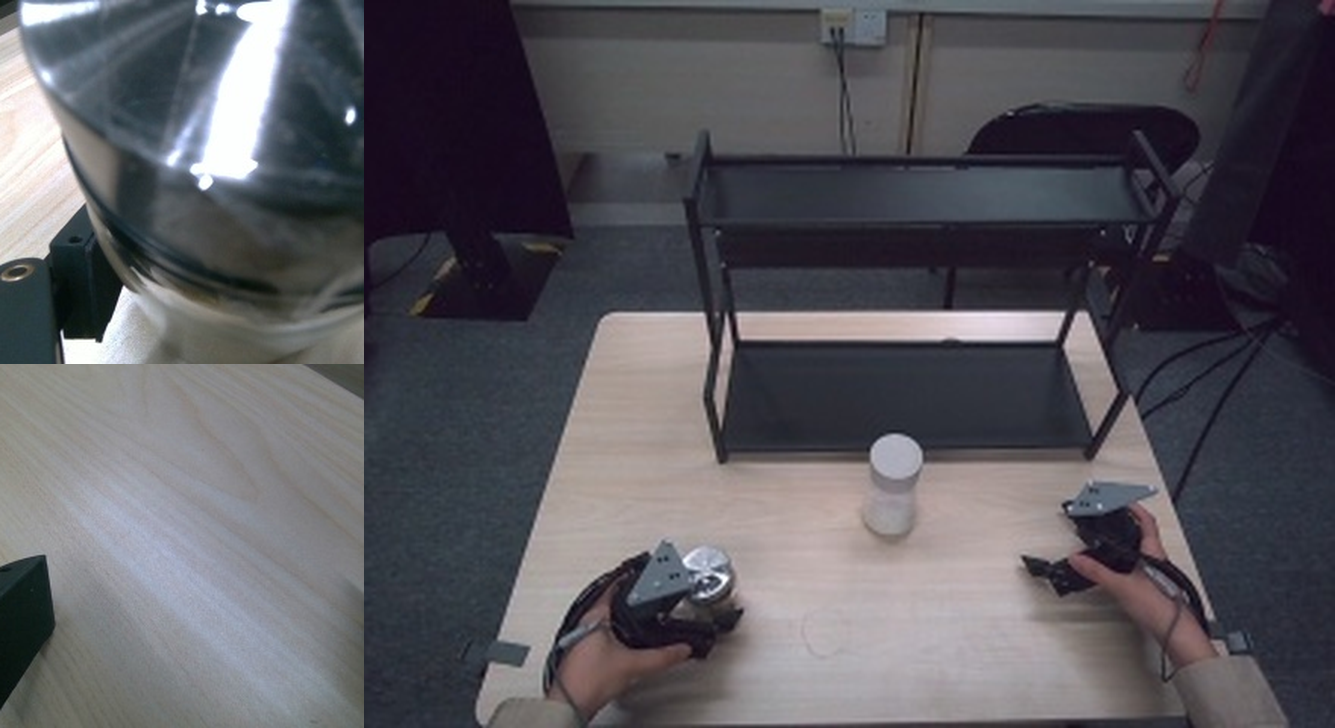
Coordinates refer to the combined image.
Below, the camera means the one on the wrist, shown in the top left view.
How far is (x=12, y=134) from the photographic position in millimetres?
187

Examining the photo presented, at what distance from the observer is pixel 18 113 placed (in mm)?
196

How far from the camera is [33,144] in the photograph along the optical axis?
182 millimetres

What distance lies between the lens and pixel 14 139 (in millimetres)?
185

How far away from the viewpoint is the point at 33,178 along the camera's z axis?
17.0cm

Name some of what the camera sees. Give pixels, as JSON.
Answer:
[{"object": "can", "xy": [243, 152]}]

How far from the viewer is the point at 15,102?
0.660ft
